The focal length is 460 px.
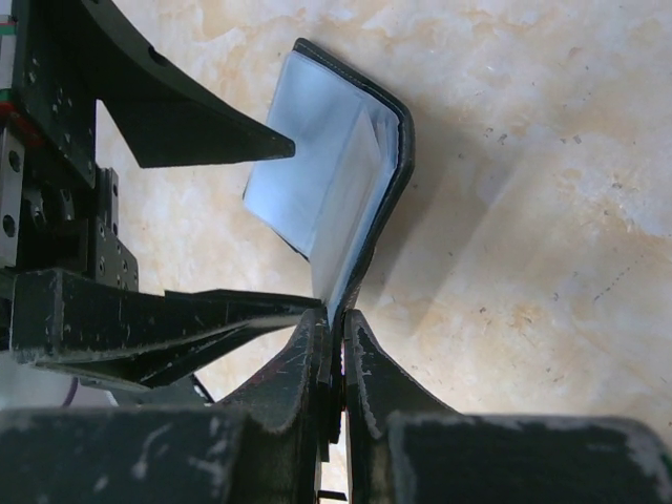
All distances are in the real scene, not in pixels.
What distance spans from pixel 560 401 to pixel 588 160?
96mm

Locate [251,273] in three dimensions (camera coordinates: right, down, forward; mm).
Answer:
(-55, 14, 301)

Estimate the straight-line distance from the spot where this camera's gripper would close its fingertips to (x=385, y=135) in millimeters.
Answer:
73

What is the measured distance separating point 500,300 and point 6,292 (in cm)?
17.8

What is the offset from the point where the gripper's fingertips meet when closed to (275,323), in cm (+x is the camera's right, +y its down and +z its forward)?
(-2.6, 0.9, 4.2)

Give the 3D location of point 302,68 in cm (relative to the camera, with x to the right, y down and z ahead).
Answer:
(-1.7, -9.5, 23.6)

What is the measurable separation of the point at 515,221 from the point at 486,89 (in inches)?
2.19

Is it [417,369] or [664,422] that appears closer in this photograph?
[664,422]

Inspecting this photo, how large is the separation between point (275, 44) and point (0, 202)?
183 millimetres

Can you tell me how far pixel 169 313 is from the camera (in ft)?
0.479

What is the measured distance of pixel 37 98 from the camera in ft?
0.443

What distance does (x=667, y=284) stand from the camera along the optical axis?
0.152 m

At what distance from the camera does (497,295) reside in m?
0.193

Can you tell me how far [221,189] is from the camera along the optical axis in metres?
0.312

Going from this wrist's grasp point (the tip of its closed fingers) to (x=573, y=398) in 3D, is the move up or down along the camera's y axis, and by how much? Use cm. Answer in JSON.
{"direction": "down", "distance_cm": 3.7}

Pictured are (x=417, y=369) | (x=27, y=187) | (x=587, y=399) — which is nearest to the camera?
(x=27, y=187)

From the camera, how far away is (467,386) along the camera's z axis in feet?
0.680

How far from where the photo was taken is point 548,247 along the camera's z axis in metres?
0.177

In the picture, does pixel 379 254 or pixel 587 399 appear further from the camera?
pixel 379 254

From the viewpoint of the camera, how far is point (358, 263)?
0.162 m

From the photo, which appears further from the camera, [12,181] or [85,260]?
[85,260]

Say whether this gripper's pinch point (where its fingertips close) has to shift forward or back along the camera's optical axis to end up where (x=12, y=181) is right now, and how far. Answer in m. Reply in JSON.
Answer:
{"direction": "back", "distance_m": 0.020}

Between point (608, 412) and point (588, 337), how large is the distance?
0.029 meters

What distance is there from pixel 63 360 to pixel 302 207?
158mm

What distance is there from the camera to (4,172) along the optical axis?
126 millimetres

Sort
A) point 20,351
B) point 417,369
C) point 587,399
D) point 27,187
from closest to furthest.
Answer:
point 20,351, point 27,187, point 587,399, point 417,369

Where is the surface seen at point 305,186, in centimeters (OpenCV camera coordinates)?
(-1.6, -3.5, 24.7)
